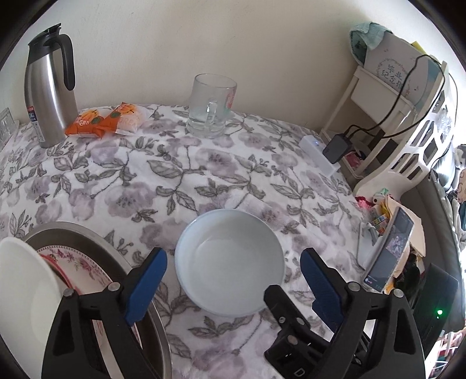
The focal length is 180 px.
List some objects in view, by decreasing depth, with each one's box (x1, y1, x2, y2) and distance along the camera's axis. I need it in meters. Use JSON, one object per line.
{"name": "black power adapter", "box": [322, 133, 353, 164], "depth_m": 0.329}
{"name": "clear glass mug", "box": [187, 73, 237, 138], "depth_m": 0.266}
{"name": "orange snack packet", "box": [96, 102, 153, 135], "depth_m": 0.265}
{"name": "white bowl", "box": [174, 209, 285, 317], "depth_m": 0.195}

